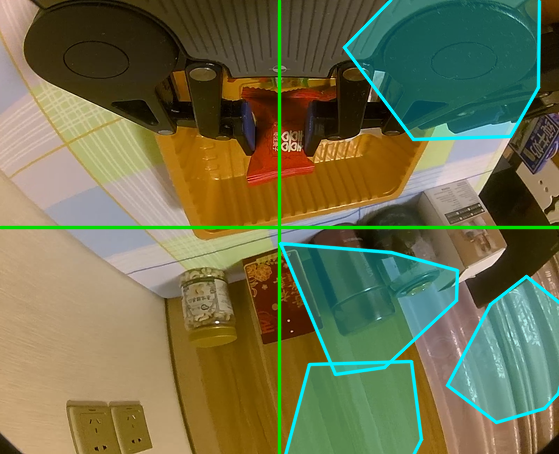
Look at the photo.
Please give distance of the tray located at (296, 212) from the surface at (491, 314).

150.9 centimeters

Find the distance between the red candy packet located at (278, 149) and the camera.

13.1 centimeters

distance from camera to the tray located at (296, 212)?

30.2 centimeters

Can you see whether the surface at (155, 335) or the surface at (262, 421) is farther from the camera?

The surface at (155, 335)

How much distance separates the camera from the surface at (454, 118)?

14.4 centimeters

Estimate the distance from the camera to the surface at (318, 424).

36.9 centimeters

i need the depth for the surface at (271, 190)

30.9 centimeters

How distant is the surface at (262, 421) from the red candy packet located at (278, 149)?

50.6 centimeters

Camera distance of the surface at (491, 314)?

103.7 centimeters

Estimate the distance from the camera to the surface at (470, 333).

106.0 centimeters

